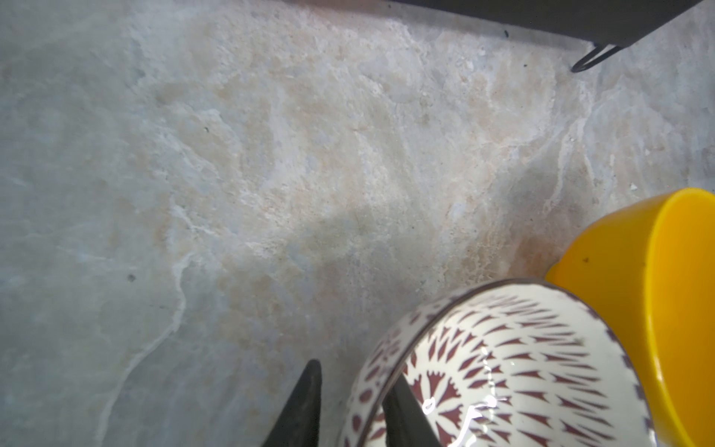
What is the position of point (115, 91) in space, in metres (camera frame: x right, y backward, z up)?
(-0.092, -0.098, 0.051)

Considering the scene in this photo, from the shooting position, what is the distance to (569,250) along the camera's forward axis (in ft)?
0.441

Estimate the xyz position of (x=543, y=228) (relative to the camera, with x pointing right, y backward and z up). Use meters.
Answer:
(0.126, -0.165, 0.001)

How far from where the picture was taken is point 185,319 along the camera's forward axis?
0.096 metres

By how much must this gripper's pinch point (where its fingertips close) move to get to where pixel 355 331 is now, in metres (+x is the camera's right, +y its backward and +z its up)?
(0.002, -0.023, 0.006)

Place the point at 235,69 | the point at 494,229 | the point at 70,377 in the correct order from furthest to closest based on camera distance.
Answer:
the point at 494,229
the point at 235,69
the point at 70,377

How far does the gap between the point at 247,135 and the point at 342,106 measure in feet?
0.161

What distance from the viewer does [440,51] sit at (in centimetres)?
15.5

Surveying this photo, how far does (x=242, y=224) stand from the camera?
10.7 centimetres

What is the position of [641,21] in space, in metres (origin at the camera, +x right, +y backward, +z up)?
(0.174, -0.151, 0.117)

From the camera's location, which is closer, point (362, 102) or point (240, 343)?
point (240, 343)

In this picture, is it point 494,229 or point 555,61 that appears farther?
point 555,61

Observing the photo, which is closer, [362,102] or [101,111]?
[101,111]

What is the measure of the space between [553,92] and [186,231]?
25.2cm

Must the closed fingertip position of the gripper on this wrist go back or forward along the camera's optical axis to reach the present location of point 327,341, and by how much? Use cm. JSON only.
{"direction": "forward", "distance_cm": 1.8}

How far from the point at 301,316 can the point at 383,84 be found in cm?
12.1

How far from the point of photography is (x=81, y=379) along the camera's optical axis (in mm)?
85

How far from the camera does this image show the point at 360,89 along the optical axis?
0.133 metres

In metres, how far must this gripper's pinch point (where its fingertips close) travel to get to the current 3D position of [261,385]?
0.038

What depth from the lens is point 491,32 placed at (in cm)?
17.2

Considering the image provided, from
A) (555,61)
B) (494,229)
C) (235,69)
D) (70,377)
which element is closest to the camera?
(70,377)

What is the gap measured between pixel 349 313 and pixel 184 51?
13.0cm

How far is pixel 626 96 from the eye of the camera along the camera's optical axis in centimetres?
21.7

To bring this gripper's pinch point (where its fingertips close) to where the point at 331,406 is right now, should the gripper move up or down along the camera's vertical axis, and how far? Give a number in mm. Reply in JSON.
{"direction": "down", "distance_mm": 21}

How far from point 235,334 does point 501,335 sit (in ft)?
0.367

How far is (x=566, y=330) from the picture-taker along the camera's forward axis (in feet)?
0.300

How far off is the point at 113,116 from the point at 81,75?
0.058ft
